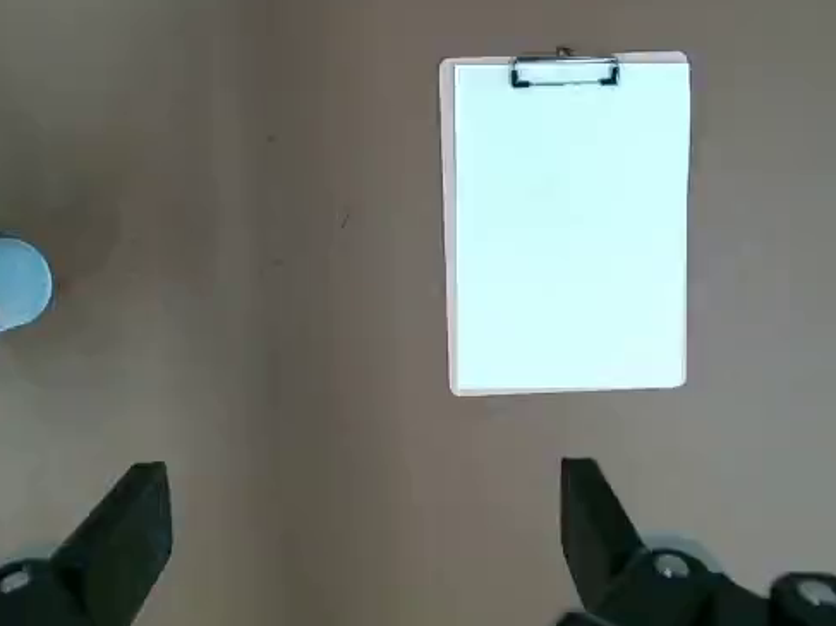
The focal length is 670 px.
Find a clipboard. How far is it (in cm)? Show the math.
Location: (567, 146)
Endpoints: (563, 48), (574, 389)
Apparent size = √((574 − 563)² + (389 − 48)²) = 341 px
Physical size ≈ 31.3 cm
Distance from the camera = focal length × physical size / apparent size = 670 × 31.3 / 341 = 61.5 cm
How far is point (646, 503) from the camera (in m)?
0.632
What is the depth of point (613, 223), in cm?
60.6
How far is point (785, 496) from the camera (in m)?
0.632
